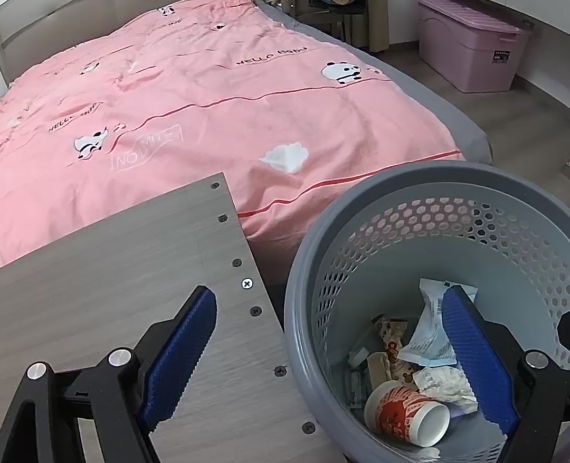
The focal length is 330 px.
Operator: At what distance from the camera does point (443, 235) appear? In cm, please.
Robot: 31
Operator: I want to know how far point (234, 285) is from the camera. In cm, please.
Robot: 24
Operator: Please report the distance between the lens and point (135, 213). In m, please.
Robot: 0.31
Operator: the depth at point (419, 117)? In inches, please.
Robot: 20
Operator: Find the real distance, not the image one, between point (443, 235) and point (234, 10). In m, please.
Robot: 1.44
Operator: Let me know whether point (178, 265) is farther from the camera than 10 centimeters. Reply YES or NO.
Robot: YES.
